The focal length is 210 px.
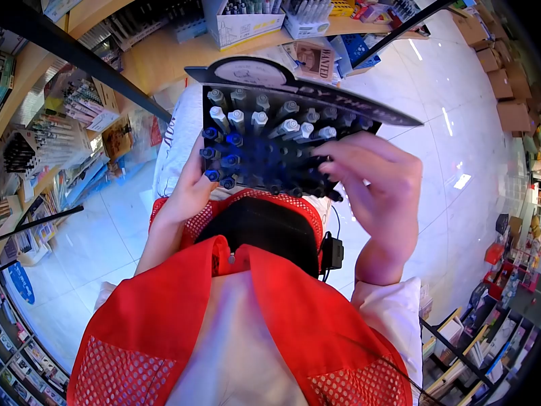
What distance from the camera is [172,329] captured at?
0.486ft

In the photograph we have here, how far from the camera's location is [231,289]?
22.2cm

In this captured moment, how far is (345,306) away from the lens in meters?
0.233

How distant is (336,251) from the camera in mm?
485

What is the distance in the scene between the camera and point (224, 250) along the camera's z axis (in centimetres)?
26.2

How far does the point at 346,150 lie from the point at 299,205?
0.974 feet

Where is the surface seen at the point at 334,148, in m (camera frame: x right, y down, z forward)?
(0.048, -0.041, 0.147)

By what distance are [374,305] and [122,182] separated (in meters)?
1.086

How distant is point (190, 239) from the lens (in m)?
0.352

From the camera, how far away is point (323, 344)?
0.537ft

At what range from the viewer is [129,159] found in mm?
788

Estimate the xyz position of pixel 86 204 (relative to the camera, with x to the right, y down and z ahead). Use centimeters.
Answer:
(-102.6, 0.9, 82.9)

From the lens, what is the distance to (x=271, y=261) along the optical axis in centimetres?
25.0

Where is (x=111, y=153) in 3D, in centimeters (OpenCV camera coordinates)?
(-74.4, -23.9, 75.1)
